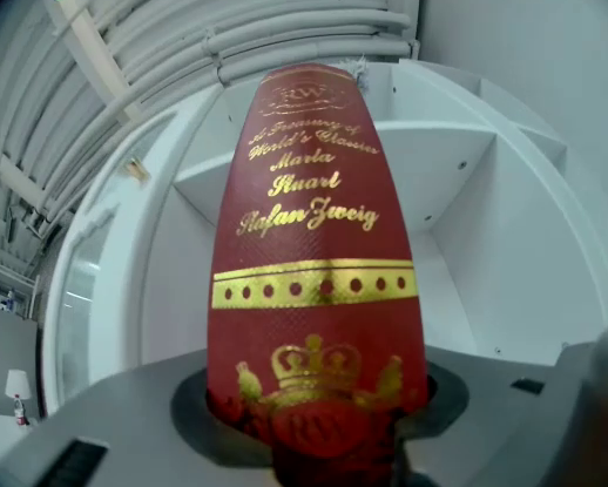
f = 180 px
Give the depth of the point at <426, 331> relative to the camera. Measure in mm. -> 250 mm
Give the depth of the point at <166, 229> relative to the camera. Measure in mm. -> 140 mm
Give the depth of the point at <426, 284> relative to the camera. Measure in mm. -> 286 mm
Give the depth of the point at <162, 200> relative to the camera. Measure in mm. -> 141 mm
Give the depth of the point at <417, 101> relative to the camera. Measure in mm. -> 251 mm
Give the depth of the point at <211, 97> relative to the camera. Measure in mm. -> 259 mm
